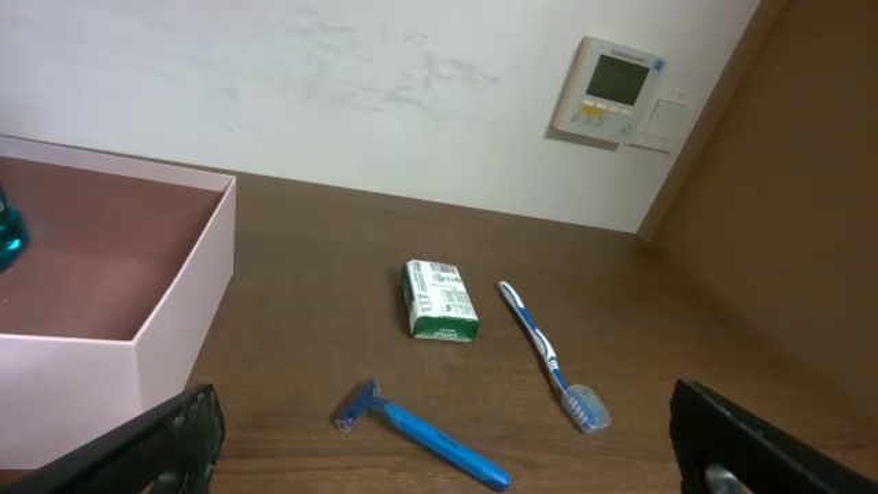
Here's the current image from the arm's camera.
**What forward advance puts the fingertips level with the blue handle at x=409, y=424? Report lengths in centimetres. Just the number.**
14.1

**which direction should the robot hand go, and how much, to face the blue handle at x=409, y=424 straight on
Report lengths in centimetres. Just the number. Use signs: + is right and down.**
-1.7, 15.4

